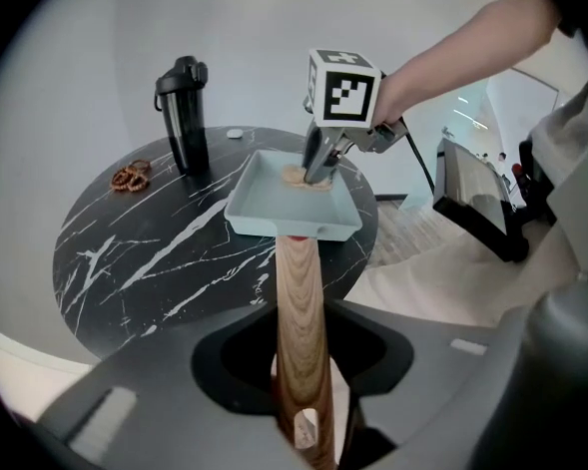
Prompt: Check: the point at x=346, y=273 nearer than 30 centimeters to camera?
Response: Yes

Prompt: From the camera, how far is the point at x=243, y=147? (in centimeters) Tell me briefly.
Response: The depth of the point at x=243, y=147 is 37.8 centimeters.

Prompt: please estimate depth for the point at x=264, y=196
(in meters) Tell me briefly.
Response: The distance from the camera to the point at x=264, y=196 is 0.235 meters.

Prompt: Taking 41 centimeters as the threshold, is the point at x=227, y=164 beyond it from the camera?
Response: No

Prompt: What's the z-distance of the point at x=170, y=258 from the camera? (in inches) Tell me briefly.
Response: The point at x=170, y=258 has a depth from the camera of 5.9 inches.

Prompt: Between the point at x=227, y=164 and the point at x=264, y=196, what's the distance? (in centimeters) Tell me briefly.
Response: The Euclidean distance from the point at x=227, y=164 to the point at x=264, y=196 measures 15.5 centimeters.

